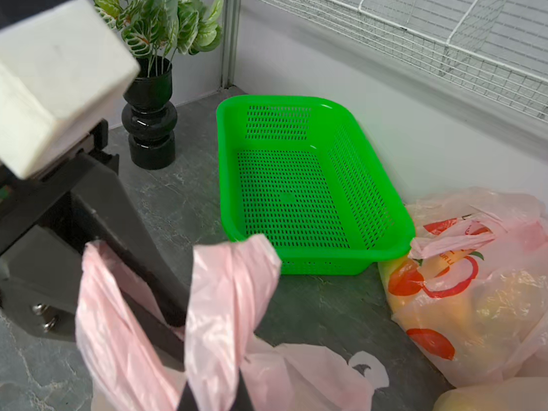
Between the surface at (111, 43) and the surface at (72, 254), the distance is 7.5 centimeters.
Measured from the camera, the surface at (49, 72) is 5.9 centimeters away.
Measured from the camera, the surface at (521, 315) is 42.1 centimeters away.
